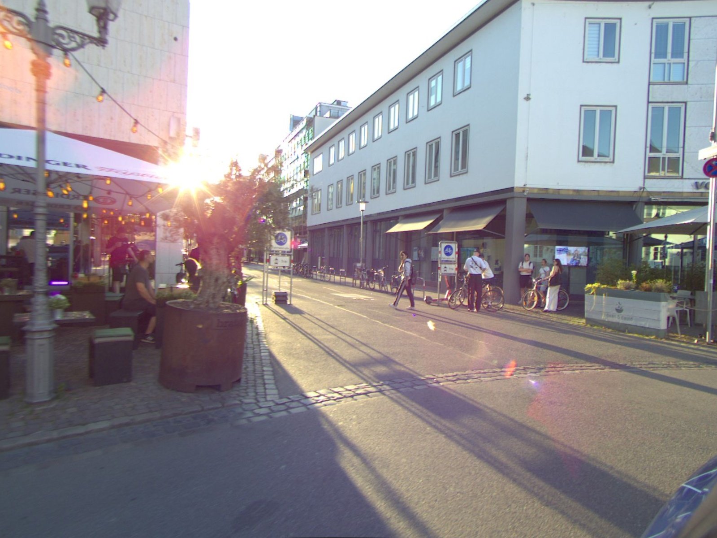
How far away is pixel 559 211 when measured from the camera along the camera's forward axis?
16351 mm

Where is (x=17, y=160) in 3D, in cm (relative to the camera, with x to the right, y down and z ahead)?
(-336, -103, 423)

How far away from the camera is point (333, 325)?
31.0 feet

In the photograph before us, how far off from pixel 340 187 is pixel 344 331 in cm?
2660

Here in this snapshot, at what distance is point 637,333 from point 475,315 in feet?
11.7

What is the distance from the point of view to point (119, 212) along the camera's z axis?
8020 millimetres

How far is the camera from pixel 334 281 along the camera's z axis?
2717cm

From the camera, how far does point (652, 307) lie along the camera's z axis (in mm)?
10464

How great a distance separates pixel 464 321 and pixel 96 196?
8.23 m

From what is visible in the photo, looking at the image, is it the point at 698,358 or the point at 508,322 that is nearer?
the point at 698,358

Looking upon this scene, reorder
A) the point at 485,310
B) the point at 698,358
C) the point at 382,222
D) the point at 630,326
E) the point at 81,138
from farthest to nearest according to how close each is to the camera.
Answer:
the point at 382,222 → the point at 485,310 → the point at 630,326 → the point at 698,358 → the point at 81,138

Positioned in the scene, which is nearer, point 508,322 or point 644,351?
point 644,351

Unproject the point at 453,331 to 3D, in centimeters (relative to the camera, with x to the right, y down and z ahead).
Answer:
(194, 124, 929)

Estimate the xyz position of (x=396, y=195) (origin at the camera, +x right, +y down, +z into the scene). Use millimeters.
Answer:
(2155, -4024, 25320)

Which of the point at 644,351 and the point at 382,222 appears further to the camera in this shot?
the point at 382,222

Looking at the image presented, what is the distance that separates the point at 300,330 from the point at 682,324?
881cm

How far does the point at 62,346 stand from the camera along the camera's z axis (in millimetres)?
6383

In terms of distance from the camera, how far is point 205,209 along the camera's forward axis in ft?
16.0

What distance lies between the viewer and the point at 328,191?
36908 millimetres

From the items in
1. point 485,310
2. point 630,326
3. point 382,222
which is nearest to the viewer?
point 630,326

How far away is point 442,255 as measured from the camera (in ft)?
50.1

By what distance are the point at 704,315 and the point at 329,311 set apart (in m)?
8.30

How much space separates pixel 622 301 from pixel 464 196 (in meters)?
9.24
